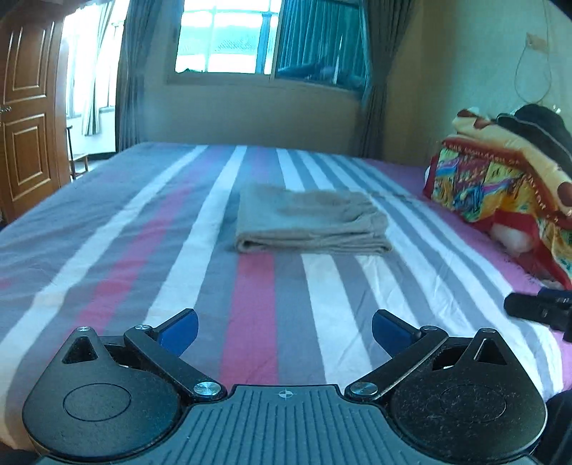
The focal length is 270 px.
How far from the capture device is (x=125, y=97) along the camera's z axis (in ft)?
4.652

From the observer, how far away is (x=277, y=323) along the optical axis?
29.8 cm

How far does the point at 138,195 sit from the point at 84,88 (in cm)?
356.3

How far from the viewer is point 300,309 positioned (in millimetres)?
324

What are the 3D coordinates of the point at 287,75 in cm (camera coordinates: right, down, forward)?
(0.4, -138.8, 183.2)

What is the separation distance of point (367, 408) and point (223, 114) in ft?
6.572

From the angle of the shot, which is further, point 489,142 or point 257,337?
point 489,142

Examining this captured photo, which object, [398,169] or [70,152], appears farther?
[70,152]

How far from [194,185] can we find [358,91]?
5.855 feet

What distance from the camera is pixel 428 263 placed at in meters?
0.464

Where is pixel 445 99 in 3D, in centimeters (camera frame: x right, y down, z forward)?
(114.8, -107.4, 147.3)

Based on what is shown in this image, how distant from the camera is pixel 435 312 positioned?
34.1cm

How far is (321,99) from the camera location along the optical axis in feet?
5.953

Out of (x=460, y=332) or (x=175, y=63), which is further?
(x=175, y=63)

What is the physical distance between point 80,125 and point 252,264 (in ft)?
12.668

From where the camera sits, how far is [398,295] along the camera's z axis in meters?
0.371

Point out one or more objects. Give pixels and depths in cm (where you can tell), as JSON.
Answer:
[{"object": "colourful blanket", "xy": [501, 185], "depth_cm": 61.2}, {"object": "window", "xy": [221, 36]}, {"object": "striped bed", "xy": [107, 250], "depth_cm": 37.0}]

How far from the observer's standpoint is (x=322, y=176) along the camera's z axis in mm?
894
